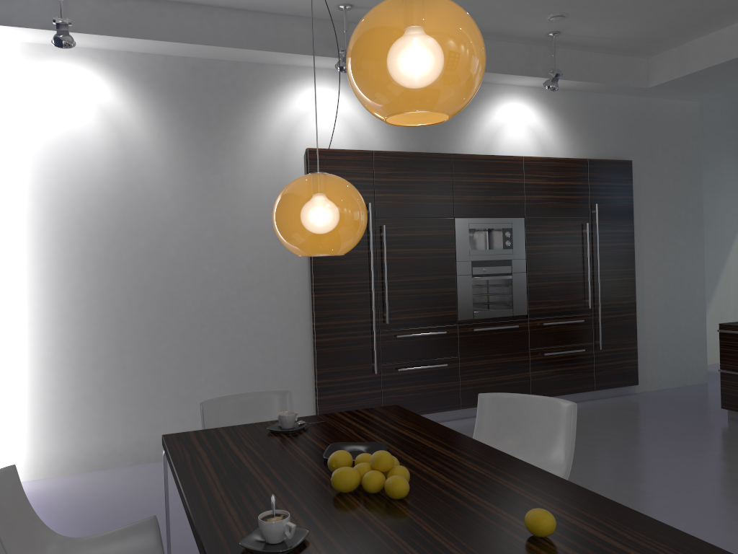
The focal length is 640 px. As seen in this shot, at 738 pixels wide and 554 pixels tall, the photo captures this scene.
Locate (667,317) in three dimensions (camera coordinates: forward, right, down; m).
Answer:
(7.08, 3.30, 0.44)

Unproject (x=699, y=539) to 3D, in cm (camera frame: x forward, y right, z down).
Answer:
(157, 81, 64)

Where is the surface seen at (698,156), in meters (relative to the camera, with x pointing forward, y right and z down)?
(7.26, 3.74, -1.36)

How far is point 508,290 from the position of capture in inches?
244

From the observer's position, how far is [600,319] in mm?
6579

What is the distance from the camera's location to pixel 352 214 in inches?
90.0

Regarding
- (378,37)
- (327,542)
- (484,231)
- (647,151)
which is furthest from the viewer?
(647,151)

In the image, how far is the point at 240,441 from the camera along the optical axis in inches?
103

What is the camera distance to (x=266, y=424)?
2890mm

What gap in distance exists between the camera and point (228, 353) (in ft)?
17.2

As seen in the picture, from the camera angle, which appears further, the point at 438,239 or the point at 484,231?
the point at 484,231

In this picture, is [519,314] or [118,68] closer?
[118,68]

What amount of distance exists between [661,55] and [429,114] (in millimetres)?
5657

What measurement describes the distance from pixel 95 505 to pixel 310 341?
81.9 inches

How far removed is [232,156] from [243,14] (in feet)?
3.60

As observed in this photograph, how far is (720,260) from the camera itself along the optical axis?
8610 millimetres

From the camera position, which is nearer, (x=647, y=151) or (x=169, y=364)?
(x=169, y=364)

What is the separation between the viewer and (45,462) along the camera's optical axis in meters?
4.72

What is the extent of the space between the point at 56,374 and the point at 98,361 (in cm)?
30

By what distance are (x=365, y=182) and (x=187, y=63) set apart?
175 cm

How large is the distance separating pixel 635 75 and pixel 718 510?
4.46 metres

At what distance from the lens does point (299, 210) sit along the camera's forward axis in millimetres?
2243

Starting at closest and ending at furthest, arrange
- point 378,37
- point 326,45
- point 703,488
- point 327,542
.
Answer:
point 378,37, point 327,542, point 703,488, point 326,45
